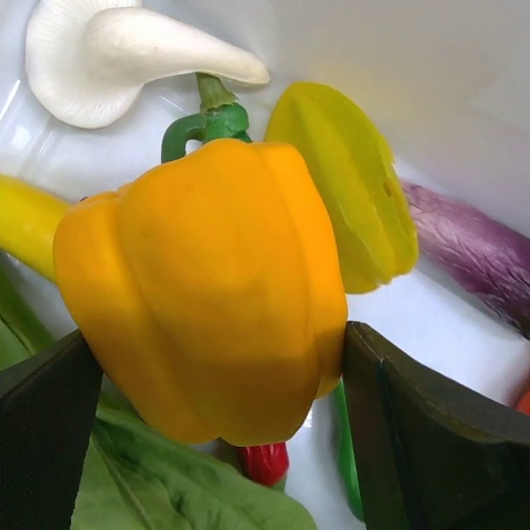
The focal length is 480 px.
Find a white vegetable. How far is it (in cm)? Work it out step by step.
Pixel: (106, 45)
Edges: (26, 64), (263, 64)
Apparent span = 263 - 26 = 237 px
Actual span ≈ 10.2 cm
Depth = focal length * actual span / apparent span = 480 * 10.2 / 237 = 20.7 cm
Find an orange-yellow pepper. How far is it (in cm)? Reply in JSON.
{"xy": [195, 252], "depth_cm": 10.7}
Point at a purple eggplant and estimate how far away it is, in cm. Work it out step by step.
Pixel: (521, 282)
Edges: (472, 294), (518, 233)
Apparent span = sqrt((518 - 472)^2 + (294 - 233)^2) = 76 px
Actual span ≈ 3.8 cm
Depth = focal length * actual span / apparent span = 480 * 3.8 / 76 = 24.0 cm
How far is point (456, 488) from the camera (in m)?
0.069
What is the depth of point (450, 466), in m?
0.071
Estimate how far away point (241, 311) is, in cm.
11.1
